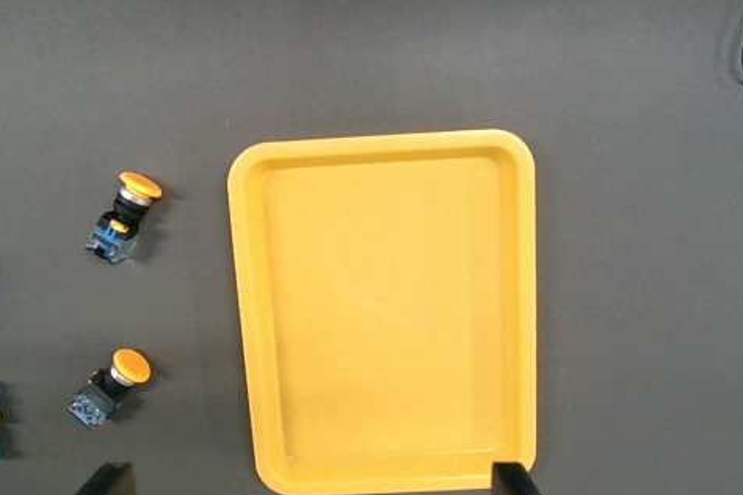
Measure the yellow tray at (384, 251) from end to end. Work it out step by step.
Real size ≈ 32.8 cm
Edges: (379, 137), (396, 490)
Size in pixels = √((396 − 379)² + (490 − 137)²) = 353 px
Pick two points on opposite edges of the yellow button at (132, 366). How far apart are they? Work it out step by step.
Real size ≈ 3.7 cm
Edges: (121, 349), (143, 382)
Size in pixels = √((143 − 121)² + (382 − 349)²) = 40 px
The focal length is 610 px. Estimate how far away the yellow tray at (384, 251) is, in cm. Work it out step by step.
Distance = focal length × real size ÷ size in pixels = 610 × 32.8 ÷ 353 = 56.7 cm
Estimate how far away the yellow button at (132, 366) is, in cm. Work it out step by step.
Distance = focal length × real size ÷ size in pixels = 610 × 3.7 ÷ 40 = 56.4 cm
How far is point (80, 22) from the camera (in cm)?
53.5
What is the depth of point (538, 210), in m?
0.550
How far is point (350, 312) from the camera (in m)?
0.570
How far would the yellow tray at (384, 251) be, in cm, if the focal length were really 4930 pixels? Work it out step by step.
Distance = focal length × real size ÷ size in pixels = 4930 × 32.8 ÷ 353 = 458.1 cm
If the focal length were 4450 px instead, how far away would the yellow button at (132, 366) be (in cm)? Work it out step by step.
Distance = focal length × real size ÷ size in pixels = 4450 × 3.7 ÷ 40 = 411.6 cm
